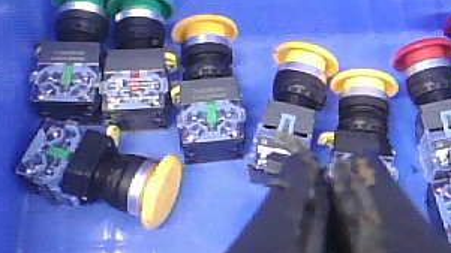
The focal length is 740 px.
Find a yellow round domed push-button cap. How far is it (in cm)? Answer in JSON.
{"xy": [158, 198], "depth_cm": 36.8}
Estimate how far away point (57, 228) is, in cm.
38.2
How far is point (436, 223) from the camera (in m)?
0.384
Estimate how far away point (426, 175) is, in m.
0.409
